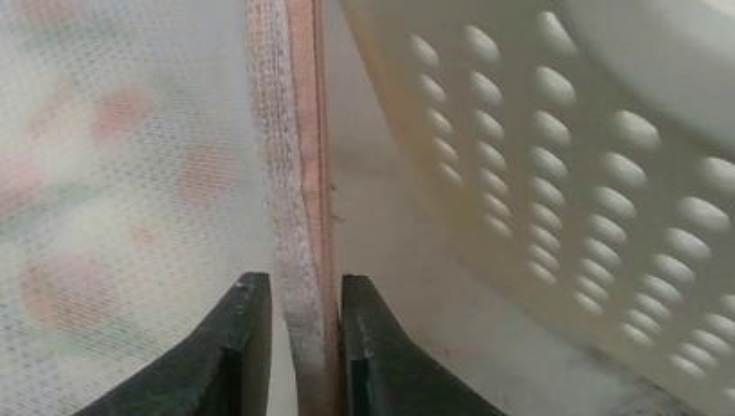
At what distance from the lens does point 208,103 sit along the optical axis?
0.753 ft

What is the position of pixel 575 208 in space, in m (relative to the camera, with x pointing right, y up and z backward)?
(0.030, 0.000, -0.114)

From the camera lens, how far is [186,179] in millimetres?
221

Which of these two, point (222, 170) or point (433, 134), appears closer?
point (433, 134)

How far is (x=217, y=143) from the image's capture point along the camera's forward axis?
8.81 inches

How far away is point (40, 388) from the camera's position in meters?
0.20

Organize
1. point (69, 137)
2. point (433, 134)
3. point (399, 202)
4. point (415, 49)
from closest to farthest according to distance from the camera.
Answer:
point (415, 49) → point (433, 134) → point (399, 202) → point (69, 137)

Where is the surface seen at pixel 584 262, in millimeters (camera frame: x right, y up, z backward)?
(36, -9, -130)

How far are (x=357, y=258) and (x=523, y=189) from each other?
0.283 ft

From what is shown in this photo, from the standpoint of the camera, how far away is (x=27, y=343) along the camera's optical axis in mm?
208

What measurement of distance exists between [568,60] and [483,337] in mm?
118

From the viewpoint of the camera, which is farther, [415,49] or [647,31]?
[415,49]

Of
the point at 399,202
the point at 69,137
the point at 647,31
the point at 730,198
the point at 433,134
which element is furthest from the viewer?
the point at 69,137

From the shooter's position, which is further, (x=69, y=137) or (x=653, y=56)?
(x=69, y=137)

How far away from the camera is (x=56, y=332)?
0.21 metres

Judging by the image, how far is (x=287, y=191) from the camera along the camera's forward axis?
133 millimetres

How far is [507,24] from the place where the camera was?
0.272ft

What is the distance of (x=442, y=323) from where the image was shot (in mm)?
192

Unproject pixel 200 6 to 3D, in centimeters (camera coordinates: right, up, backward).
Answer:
(-5.2, 6.3, -24.1)

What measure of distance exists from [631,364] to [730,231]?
0.09m

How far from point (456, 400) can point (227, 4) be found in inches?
6.92

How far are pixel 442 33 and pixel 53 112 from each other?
0.585 ft
